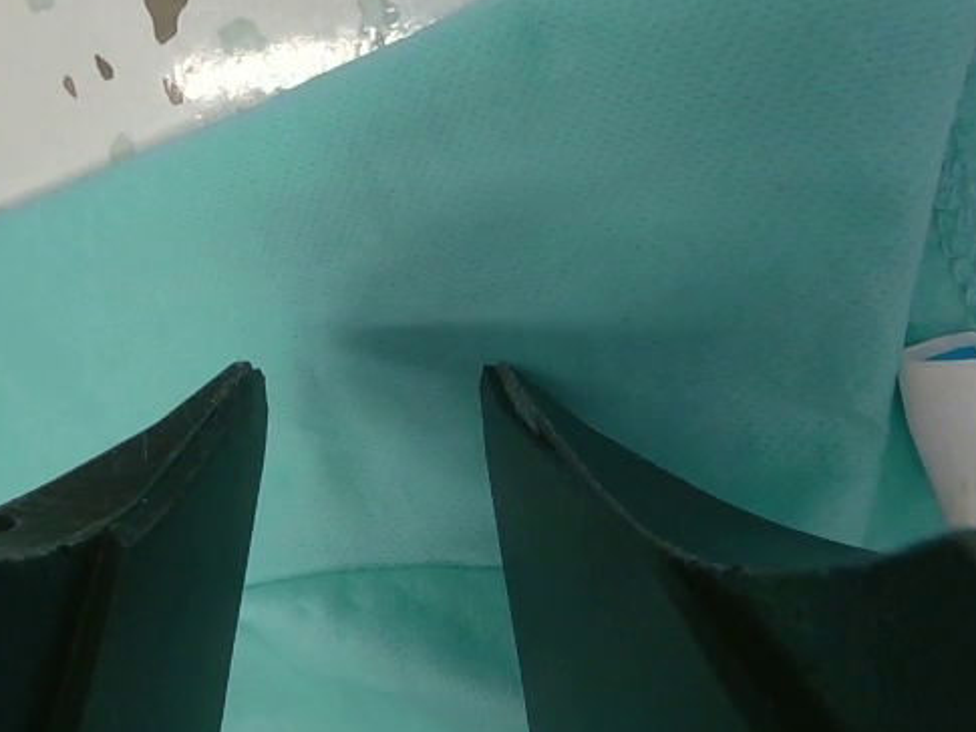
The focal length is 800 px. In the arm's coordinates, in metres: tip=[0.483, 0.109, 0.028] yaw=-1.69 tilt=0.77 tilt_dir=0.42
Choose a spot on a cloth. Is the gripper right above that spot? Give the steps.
Cloth: pixel (640, 181)
Spot straight below the gripper: (390, 367)
Offset right in the image ≈ 0.045 m
Offset up in the image ≈ 0.040 m
Image right, in the arm's axes = (cos(yaw), sin(yaw)) = (cos(-1.69), sin(-1.69)) = (-0.119, -0.993)
Image up, in the arm's axes = (-sin(yaw), cos(yaw)) = (0.993, -0.119)
Move = offset right × image right + offset up × image up = 0.045 × (-0.119, -0.993) + 0.040 × (0.993, -0.119) = (0.034, -0.049) m
Goal = tip + move = (0.483, 0.109) + (0.034, -0.049) = (0.517, 0.060) m
Distance to move = √(0.034² + (-0.049)²) = 0.060 m
Lined up (within 0.02 m)? 0.060 ≥ 0.02, so no
